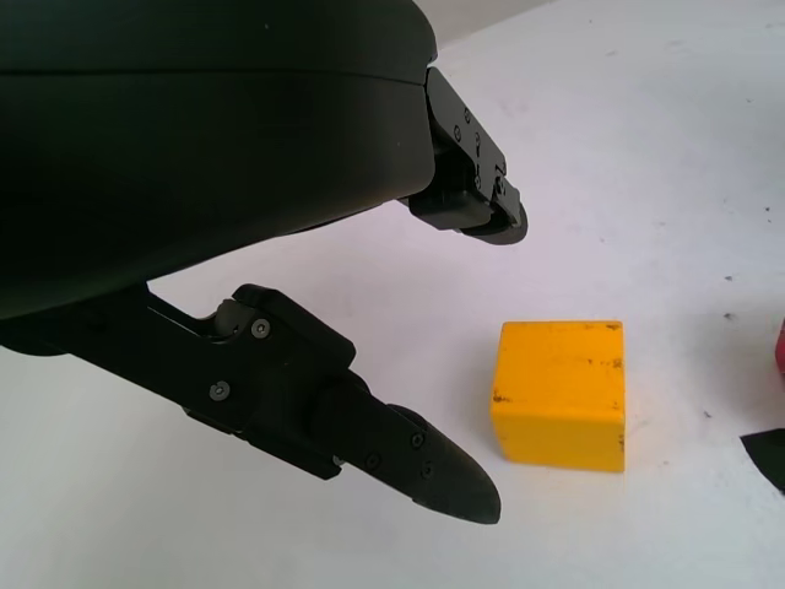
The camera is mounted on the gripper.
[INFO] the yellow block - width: 0.05 m
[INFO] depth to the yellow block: 0.19 m
